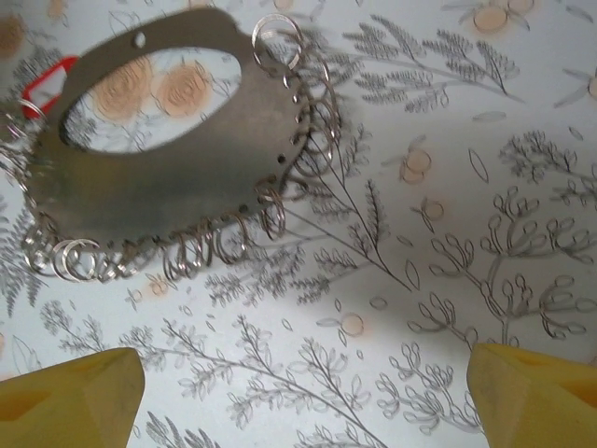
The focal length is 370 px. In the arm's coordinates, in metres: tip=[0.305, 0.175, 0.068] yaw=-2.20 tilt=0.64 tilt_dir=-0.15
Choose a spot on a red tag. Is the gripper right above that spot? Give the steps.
Red tag: pixel (44, 91)
Spot straight below the gripper: (350, 328)
Error right in the image ≈ -0.180 m
Error up in the image ≈ 0.131 m
Image right, in the arm's axes = (cos(yaw), sin(yaw)) = (cos(-2.20), sin(-2.20)) = (-0.589, -0.808)
Image up, in the arm's axes = (-sin(yaw), cos(yaw)) = (0.808, -0.589)
Move = error right × image right + error up × image up = -0.180 × (-0.589, -0.808) + 0.131 × (0.808, -0.589) = (0.212, 0.068) m
New position = tip + move = (0.305, 0.175) + (0.212, 0.068) = (0.517, 0.243) m
Distance to move = √(0.212² + 0.068²) = 0.223 m
Lined up (within 0.02 m)? 0.223 ≥ 0.02, so no
